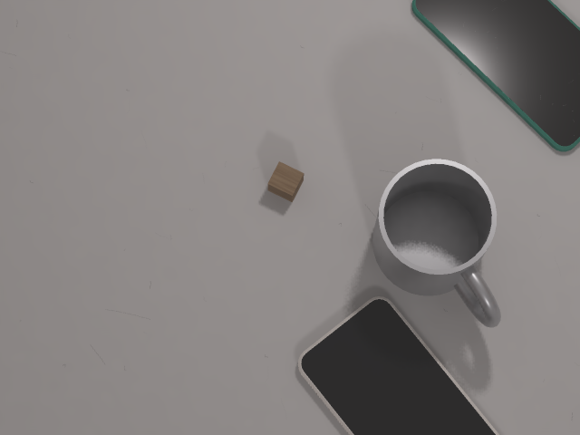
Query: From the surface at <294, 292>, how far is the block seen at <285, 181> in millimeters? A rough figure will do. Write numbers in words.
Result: seventy-two millimetres
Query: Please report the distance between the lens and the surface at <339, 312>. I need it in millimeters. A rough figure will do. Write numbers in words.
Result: one thousand eighty-eight millimetres
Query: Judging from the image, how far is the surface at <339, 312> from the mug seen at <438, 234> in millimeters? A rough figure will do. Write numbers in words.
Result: eighty-one millimetres
